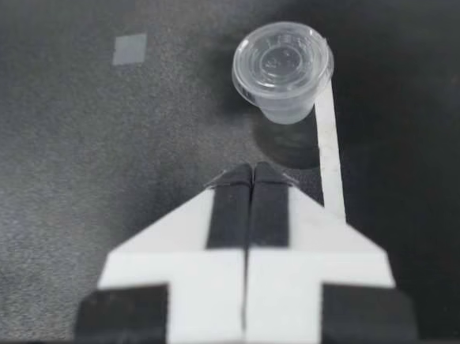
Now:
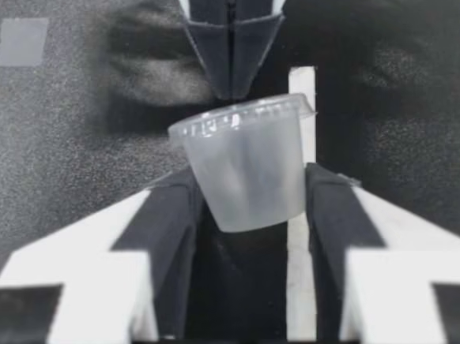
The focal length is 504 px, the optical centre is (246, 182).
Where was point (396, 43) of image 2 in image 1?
[380, 17]
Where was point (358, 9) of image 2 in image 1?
[351, 0]
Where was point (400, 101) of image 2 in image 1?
[386, 50]
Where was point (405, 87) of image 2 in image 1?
[388, 42]
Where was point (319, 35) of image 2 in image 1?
[326, 19]
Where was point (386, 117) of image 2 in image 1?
[377, 61]
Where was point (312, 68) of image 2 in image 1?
[323, 38]
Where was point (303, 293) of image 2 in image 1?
[331, 172]
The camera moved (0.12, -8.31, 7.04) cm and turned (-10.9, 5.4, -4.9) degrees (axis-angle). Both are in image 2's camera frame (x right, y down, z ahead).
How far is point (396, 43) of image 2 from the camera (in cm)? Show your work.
Match in image 1: (380, 17)
Lens distortion: small
With the camera's turn undone = (380, 17) rotated by (10.9, -5.4, 4.9) degrees = (358, -81)
Parallax in y = -81 - 43 = -124 px
Pixels from centre = -81 - 182 = -263 px
Depth = (focal length × move down - pixels from centre × move ahead) / parallax = (504 × (-8.31) - (-263) × 7.04) / (-124) = (-4188.24 - (-1851.52)) / (-124) = -2336.72 / (-124) = 18.8 cm
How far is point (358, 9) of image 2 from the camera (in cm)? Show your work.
Match in image 1: (351, 0)
Lens distortion: small
With the camera's turn undone = (351, 0) rotated by (10.9, -5.4, 4.9) degrees = (330, -105)
Parallax in y = -105 - 9 = -114 px
Pixels from centre = -105 - 182 = -287 px
Depth = (focal length × move down - pixels from centre × move ahead) / parallax = (504 × (-8.31) - (-287) × 7.04) / (-114) = (-4188.24 - (-2020.48)) / (-114) = -2167.76 / (-114) = 19.0 cm
